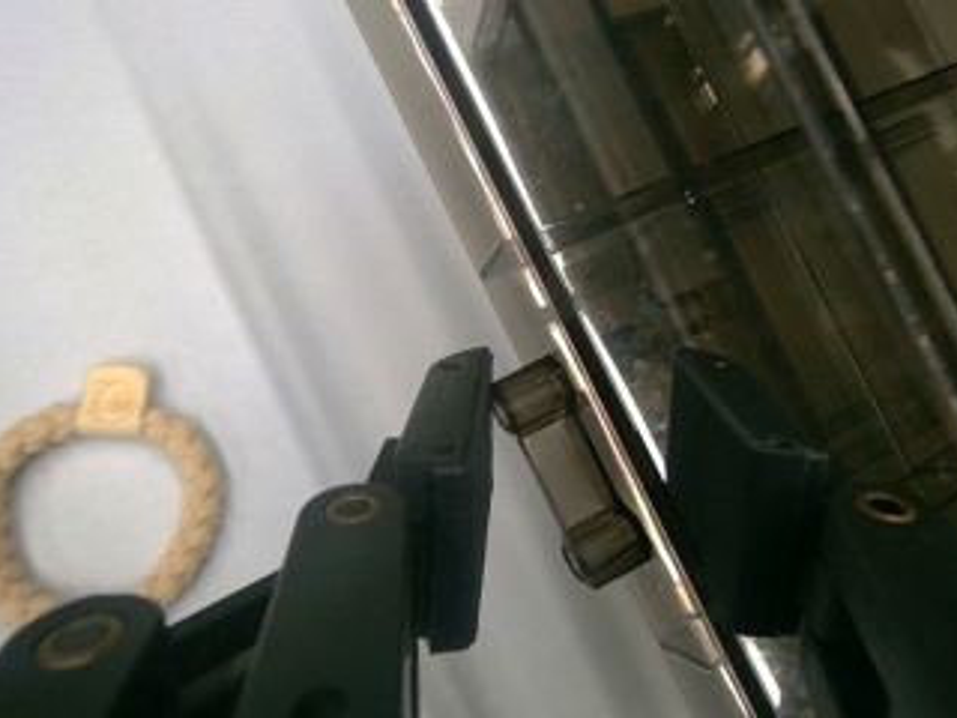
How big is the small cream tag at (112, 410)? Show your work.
Real span ≈ 1.7 cm
Edge pixels: (112, 366), (112, 435)
Span in the image = 435 − 366 = 69 px
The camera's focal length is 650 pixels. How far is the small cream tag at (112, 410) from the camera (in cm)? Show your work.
Depth = focal length × real span ÷ span in the image = 650 × 1.7 ÷ 69 = 16.0 cm
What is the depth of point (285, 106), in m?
0.188
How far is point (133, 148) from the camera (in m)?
0.175
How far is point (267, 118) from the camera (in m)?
0.186
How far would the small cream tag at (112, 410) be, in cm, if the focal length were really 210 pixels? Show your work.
Depth = focal length × real span ÷ span in the image = 210 × 1.7 ÷ 69 = 5.2 cm
